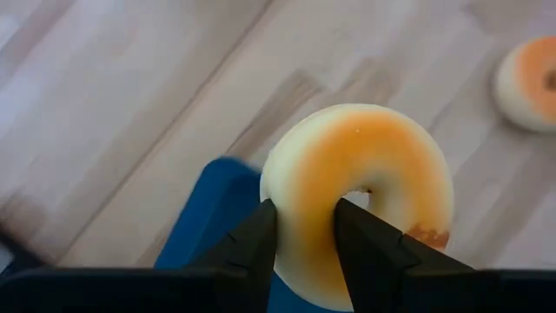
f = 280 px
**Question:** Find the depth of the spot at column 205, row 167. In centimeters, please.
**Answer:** Somewhere near 25.6 centimeters.

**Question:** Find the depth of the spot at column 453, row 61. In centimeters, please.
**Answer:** Somewhere near 26.5 centimeters.

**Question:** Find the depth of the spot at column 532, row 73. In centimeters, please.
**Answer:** Somewhere near 23.9 centimeters.

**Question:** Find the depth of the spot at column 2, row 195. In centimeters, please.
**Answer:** Somewhere near 25.4 centimeters.

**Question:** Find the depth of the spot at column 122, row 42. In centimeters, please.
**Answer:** Somewhere near 25.8 centimeters.

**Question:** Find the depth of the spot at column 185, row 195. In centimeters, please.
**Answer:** Somewhere near 25.9 centimeters.

